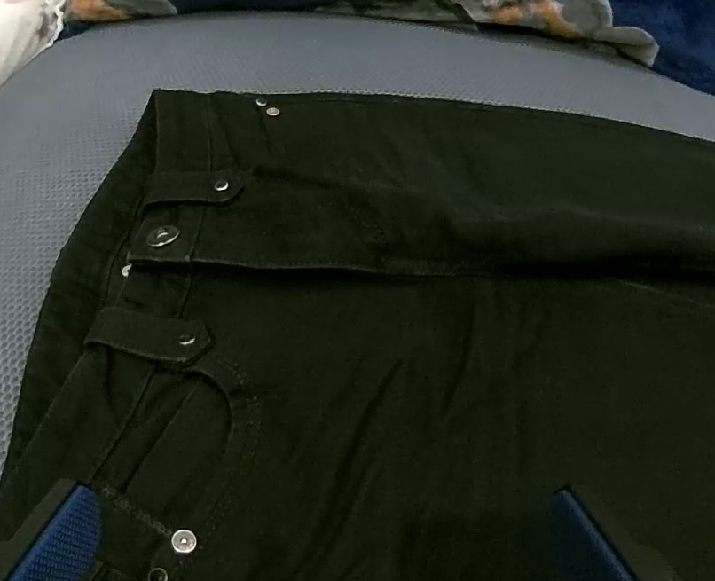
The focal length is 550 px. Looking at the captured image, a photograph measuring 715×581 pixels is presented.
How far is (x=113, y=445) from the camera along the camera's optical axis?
0.687 feet

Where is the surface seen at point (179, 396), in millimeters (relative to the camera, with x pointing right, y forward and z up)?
(-78, 230, -46)

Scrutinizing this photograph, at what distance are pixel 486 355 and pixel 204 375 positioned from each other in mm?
133

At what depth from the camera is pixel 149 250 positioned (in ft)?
0.925

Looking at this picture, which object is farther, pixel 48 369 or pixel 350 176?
pixel 350 176

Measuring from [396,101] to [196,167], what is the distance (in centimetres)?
17.1

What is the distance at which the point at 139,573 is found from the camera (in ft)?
0.583

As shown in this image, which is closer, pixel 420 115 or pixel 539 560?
pixel 539 560

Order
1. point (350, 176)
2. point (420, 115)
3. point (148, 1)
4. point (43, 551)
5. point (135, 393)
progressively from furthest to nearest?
point (148, 1) > point (420, 115) > point (350, 176) > point (135, 393) > point (43, 551)

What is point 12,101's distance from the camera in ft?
1.424

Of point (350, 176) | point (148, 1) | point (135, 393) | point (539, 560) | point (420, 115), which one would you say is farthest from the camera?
point (148, 1)

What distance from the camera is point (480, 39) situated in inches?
20.41

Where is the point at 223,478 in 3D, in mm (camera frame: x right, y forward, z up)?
(-54, 208, -76)

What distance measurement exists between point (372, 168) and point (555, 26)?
323 mm

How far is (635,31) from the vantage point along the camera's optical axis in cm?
48.3

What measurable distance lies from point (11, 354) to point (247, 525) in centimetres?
16.6

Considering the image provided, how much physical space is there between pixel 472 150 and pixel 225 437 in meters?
0.262

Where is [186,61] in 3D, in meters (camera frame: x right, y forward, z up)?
(-0.155, 0.466, 0.216)

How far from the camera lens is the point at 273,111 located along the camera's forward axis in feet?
1.273

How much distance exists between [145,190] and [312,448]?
7.53 inches

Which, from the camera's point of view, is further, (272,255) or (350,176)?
(350,176)

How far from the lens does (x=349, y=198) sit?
30.2 centimetres

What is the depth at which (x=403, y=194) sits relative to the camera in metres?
0.301
